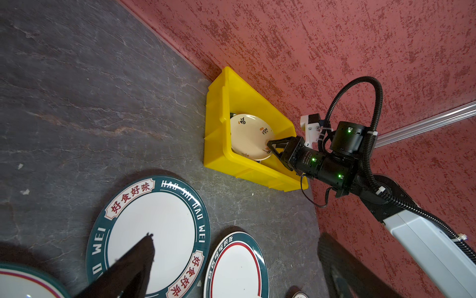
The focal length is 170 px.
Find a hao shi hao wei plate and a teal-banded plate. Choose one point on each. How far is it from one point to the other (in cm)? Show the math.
Hao shi hao wei plate: pixel (157, 206), depth ≈ 28.1 cm
Teal-banded plate: pixel (43, 286), depth ≈ 16.4 cm
Difference in the image plane ≈ 6.7 cm
Depth difference = 28.1 - 16.4 = 11.7 cm
Straight-line distance = √(difference in the image plane² + depth difference²) = √(6.7² + 11.7²) = 13.5 cm
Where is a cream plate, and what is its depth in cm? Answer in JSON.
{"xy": [252, 132], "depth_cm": 54.1}
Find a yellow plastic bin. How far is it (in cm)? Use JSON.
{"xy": [235, 102], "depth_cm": 52.9}
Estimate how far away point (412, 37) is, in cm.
42.4
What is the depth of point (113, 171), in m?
0.257
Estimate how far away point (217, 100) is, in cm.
41.1
